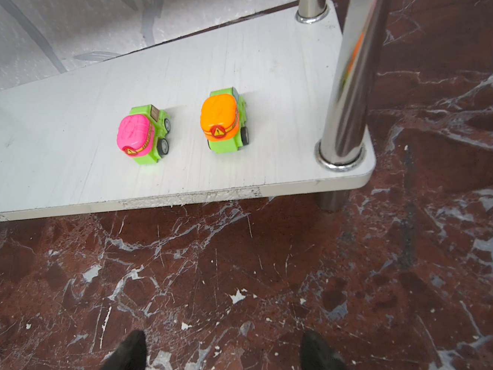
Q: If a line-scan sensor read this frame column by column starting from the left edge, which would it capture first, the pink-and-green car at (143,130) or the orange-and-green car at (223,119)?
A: the pink-and-green car
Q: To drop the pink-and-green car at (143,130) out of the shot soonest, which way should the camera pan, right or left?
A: right
